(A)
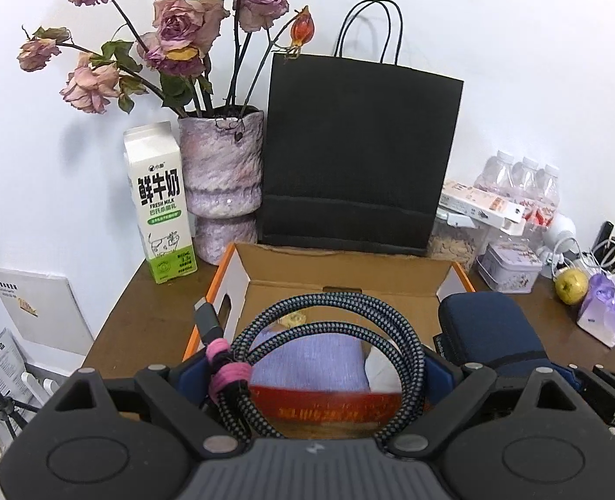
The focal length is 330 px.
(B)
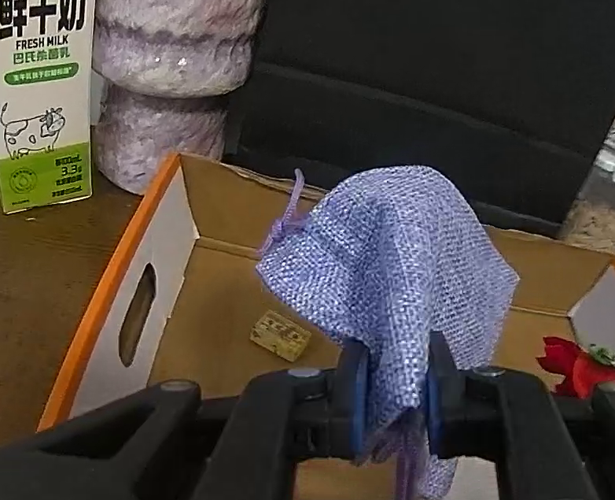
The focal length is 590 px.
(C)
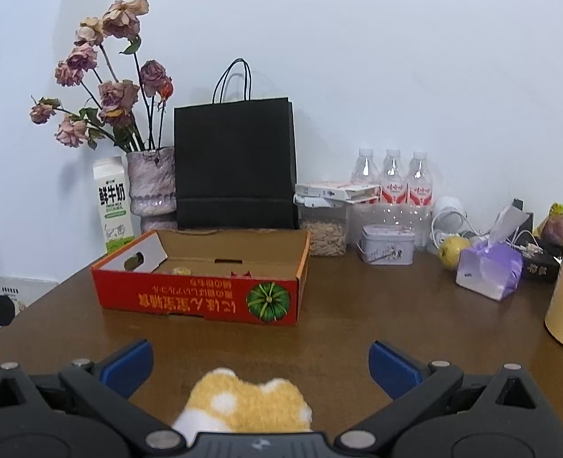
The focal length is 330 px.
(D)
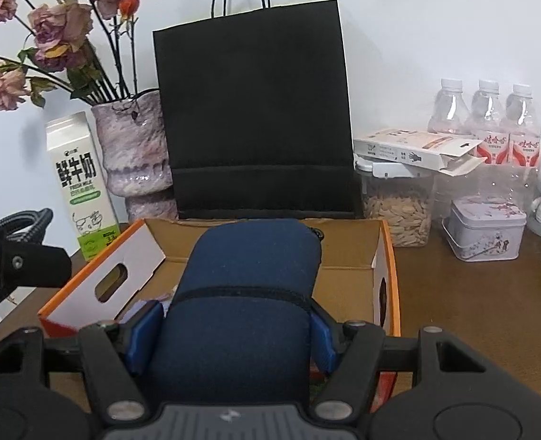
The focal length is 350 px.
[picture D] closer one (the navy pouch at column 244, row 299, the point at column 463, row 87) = The navy pouch at column 244, row 299
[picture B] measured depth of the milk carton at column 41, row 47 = 33.3 cm
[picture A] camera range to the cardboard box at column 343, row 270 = 46.8 cm
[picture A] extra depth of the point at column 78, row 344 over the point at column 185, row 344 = 45.6 cm
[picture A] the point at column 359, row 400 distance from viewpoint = 26.4 cm
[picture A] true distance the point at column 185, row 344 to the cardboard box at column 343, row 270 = 24.2 cm
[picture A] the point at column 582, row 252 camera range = 56.6 cm
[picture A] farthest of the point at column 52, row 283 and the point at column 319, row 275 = The point at column 52, row 283
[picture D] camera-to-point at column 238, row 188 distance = 47.8 cm
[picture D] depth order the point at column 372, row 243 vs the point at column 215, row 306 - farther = The point at column 372, row 243
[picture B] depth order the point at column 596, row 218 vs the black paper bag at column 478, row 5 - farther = The point at column 596, row 218
